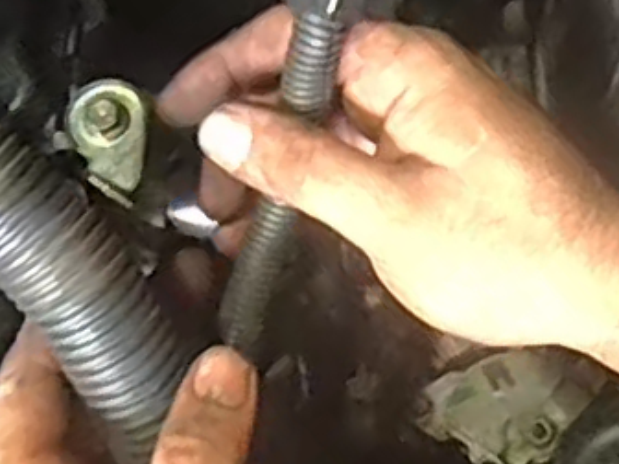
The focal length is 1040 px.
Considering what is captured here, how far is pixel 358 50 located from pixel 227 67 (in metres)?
0.039

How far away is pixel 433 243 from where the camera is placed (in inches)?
10.45

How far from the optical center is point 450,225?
262mm

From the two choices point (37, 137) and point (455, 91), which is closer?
point (455, 91)

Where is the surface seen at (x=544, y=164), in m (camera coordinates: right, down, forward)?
(0.061, -0.018, 0.268)

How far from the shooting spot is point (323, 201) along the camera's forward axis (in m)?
0.270

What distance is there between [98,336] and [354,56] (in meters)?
0.100

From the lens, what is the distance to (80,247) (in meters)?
0.261

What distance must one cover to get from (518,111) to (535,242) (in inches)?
1.46

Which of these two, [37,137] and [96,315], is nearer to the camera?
[96,315]

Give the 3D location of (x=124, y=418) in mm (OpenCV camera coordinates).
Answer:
(-48, 48, 274)

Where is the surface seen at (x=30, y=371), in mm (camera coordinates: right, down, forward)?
(-72, 36, 271)

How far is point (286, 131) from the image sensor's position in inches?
10.79

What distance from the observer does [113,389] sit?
0.272m

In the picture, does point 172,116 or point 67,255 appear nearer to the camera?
point 67,255

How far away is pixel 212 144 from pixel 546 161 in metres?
0.089

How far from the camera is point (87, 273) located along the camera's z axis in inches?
10.32

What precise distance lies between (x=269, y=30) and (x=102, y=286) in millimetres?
84

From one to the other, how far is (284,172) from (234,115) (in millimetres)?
22

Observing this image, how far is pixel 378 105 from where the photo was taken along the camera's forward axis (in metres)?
0.280

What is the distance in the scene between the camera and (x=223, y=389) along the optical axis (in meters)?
0.267
